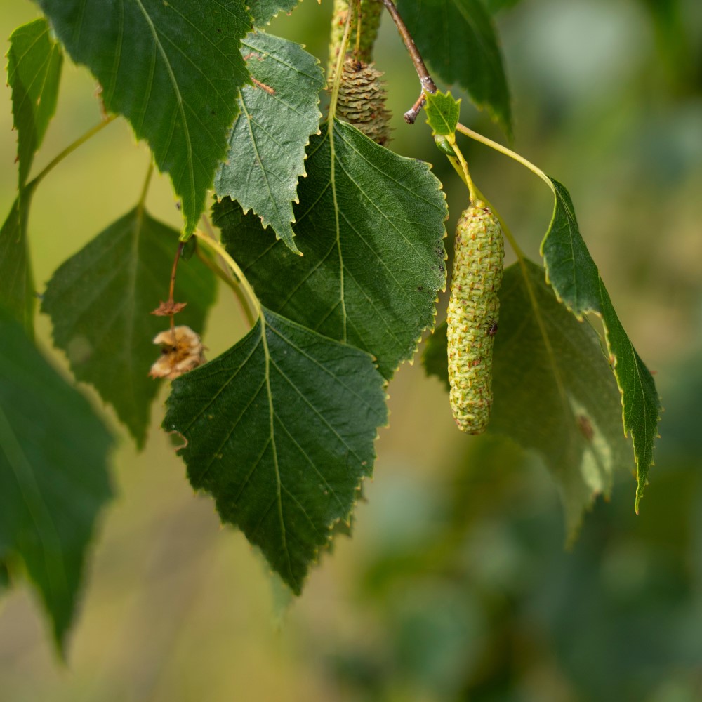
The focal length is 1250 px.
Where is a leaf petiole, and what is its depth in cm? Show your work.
Position in the image: (505, 152)
Opposite edges: (457, 124), (554, 189)
Size in pixels = sqrt((554 - 457)**2 + (189 - 124)**2) = 117 px
Real size ~ 1.5 cm
Distance from the camera = focal length * real size / size in pixels = 1250 * 1.5 / 117 = 16.0 cm
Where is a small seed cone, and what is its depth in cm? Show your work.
Position in the image: (474, 316)
Opposite edges: (467, 432), (478, 200)
Size in pixels = sqrt((478 - 467)**2 + (432 - 200)**2) = 232 px
Real size ~ 3.0 cm
Distance from the camera = focal length * real size / size in pixels = 1250 * 3.0 / 232 = 16.2 cm
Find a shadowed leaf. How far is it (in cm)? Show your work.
Position in the image: (281, 436)
Opposite edges: (274, 314), (295, 592)
Size in pixels = sqrt((295 - 274)**2 + (592 - 314)**2) = 279 px
Real size ~ 3.5 cm
Distance from the camera = focal length * real size / size in pixels = 1250 * 3.5 / 279 = 15.7 cm
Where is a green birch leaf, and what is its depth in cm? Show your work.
Position in the image: (597, 301)
Opposite edges: (550, 177), (637, 512)
Size in pixels = sqrt((637 - 550)**2 + (512 - 177)**2) = 346 px
Real size ~ 4.1 cm
Distance from the camera = focal length * real size / size in pixels = 1250 * 4.1 / 346 = 14.8 cm
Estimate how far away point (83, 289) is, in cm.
18.9
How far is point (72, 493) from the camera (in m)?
0.134
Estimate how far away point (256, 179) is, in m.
0.153
